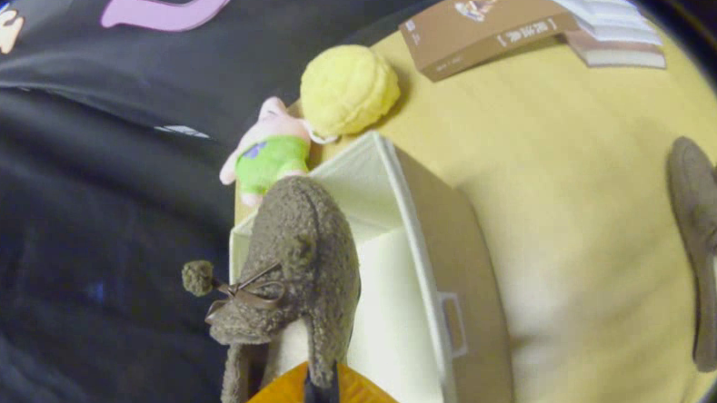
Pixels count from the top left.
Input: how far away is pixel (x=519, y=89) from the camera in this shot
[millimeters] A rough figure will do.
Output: 316
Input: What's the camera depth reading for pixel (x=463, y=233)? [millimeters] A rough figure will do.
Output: 227
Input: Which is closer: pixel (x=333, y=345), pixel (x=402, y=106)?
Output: pixel (x=333, y=345)
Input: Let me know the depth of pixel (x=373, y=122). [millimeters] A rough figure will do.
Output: 459
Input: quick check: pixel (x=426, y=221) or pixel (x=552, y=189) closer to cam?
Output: pixel (x=426, y=221)
